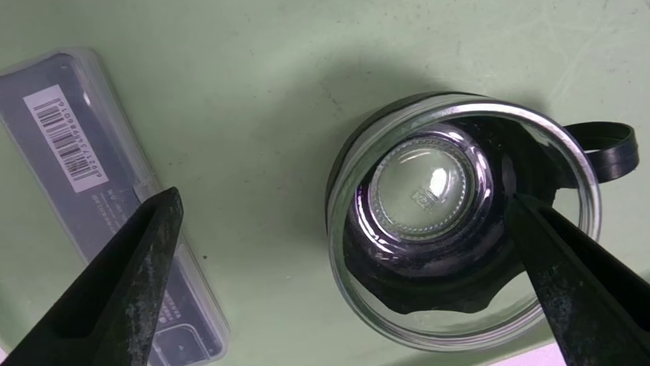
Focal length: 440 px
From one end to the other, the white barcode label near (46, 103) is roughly 1.3 inches.
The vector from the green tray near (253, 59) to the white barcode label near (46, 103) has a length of 2.7 inches.
